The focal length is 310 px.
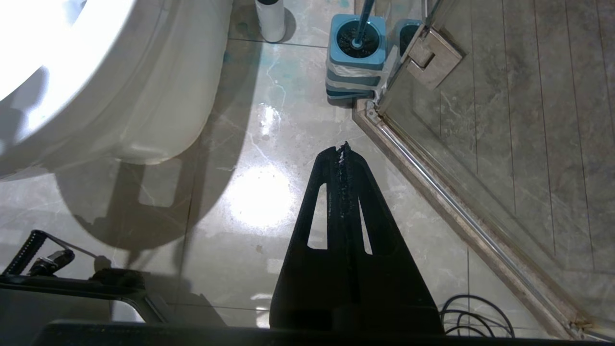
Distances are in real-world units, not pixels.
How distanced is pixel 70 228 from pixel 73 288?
0.263 meters

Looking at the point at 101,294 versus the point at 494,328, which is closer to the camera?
the point at 101,294

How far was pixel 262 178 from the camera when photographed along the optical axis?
0.643 m

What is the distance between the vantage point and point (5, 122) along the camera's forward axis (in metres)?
0.242

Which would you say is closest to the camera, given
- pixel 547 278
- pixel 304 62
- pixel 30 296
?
pixel 30 296

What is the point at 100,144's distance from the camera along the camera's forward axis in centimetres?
30.0

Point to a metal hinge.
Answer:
[432,55]

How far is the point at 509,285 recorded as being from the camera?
1.857 ft

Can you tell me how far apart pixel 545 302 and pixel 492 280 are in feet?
0.275

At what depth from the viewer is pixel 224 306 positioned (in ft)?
1.917

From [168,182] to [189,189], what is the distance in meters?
0.048

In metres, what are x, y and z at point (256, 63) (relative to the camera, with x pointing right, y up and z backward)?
(-0.121, 0.251, -0.708)

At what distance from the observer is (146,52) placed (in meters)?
0.289

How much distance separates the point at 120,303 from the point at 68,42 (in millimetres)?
318

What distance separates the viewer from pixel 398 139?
1.866 feet

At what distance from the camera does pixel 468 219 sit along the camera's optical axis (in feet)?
1.768

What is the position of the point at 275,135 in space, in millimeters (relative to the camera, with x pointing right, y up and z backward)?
(-72, 80, -666)

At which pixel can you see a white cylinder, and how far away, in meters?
[270,22], 0.656 meters

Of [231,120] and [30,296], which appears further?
[231,120]
